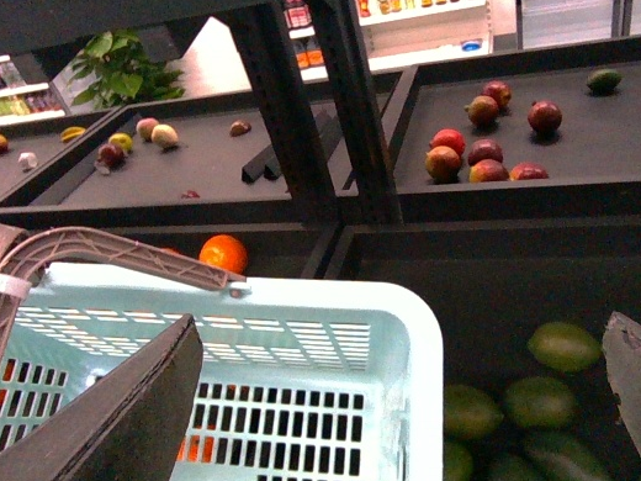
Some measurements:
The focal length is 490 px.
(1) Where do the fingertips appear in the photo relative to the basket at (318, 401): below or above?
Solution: above
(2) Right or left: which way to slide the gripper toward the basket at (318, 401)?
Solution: left
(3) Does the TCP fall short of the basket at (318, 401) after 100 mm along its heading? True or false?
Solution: true
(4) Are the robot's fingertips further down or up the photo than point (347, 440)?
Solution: up
